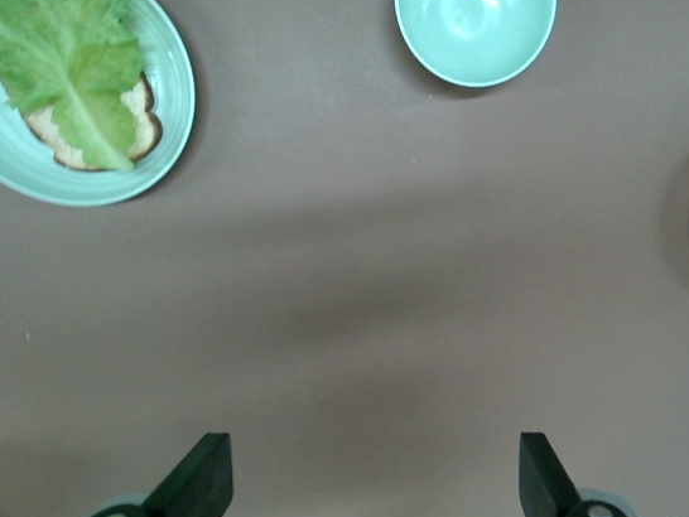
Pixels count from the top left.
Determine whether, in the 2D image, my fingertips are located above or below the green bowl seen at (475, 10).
Below

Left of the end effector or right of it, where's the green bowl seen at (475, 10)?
Right

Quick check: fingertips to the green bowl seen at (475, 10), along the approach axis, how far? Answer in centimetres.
29.7 centimetres

